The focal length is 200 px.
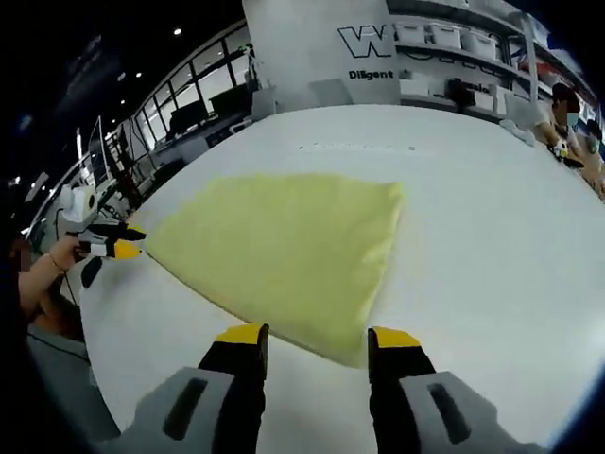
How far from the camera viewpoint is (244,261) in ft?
0.72

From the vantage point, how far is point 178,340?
0.508 feet

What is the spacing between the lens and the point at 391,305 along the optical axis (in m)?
0.16

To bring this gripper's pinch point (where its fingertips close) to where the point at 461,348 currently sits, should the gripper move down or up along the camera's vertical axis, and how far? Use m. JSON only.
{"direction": "down", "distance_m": 0.036}

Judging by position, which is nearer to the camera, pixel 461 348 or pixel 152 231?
pixel 461 348

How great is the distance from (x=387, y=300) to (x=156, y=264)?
1.119 ft

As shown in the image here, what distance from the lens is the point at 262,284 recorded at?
19.2 centimetres

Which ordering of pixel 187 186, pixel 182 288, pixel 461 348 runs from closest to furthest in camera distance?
1. pixel 461 348
2. pixel 182 288
3. pixel 187 186

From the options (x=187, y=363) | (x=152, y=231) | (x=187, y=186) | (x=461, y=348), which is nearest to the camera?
(x=461, y=348)

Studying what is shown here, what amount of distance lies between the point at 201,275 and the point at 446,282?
274 mm

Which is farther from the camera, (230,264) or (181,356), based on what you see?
(230,264)

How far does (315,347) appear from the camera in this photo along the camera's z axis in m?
0.14

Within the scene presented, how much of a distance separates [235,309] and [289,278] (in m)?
0.06

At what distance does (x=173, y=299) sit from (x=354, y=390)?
0.739ft

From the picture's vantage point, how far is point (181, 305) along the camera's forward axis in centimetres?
18.8

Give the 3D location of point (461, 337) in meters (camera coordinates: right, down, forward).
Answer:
(0.124, 0.084, 0.116)

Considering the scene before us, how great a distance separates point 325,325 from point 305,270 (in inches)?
2.36

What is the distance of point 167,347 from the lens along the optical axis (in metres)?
0.15

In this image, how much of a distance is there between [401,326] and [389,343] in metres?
0.07

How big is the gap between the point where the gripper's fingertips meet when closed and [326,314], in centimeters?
3.3

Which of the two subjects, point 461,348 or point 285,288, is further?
point 285,288

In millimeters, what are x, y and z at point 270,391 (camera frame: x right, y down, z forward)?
(-33, 119, 117)

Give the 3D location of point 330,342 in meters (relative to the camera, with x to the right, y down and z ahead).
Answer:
(0.013, 0.084, 0.141)

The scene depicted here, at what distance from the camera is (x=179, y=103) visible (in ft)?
7.90

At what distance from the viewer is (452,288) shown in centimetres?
15.3

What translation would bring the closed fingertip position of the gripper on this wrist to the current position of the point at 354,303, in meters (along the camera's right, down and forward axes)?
(0.024, 0.002, 0.034)

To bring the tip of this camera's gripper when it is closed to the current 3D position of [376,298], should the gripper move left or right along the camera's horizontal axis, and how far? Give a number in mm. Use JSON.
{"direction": "right", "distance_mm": 45}
